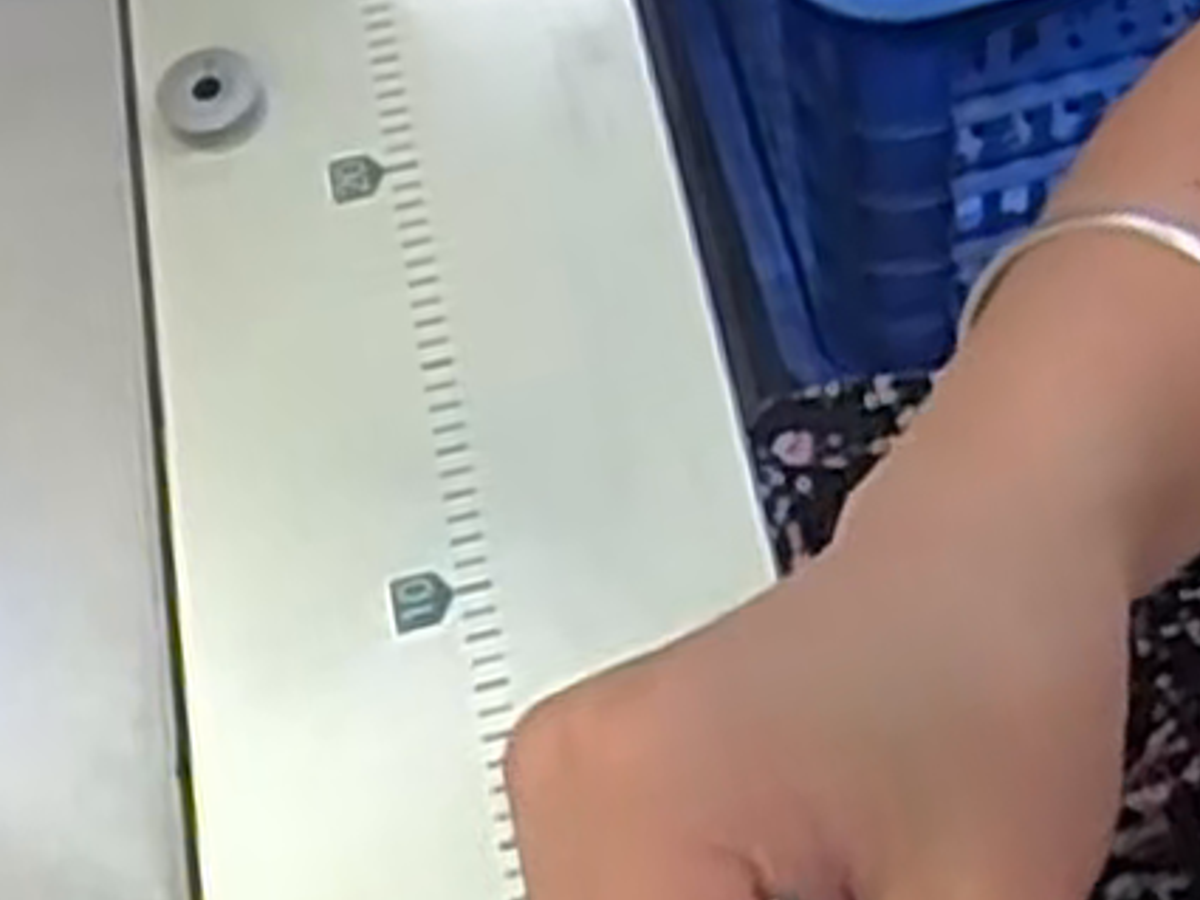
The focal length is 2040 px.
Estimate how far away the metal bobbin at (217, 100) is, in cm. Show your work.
Endpoints: (155, 100), (265, 100)
Actual span ~ 2.4 cm
Span in pixels = 265 - 155 = 110 px
Depth = focal length * actual span / span in pixels = 2040 * 2.4 / 110 = 44.5 cm
